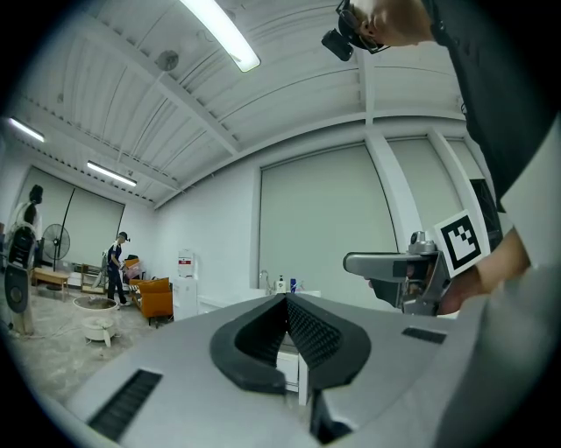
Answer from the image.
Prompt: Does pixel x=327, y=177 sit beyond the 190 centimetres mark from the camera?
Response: no

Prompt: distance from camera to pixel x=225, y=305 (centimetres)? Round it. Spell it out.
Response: eighty-three centimetres

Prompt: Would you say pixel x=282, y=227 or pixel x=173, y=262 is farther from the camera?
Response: pixel x=173, y=262

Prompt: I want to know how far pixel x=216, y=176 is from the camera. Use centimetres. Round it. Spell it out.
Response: two hundred sixteen centimetres

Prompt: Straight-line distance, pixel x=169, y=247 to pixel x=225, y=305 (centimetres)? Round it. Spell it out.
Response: two hundred forty-nine centimetres

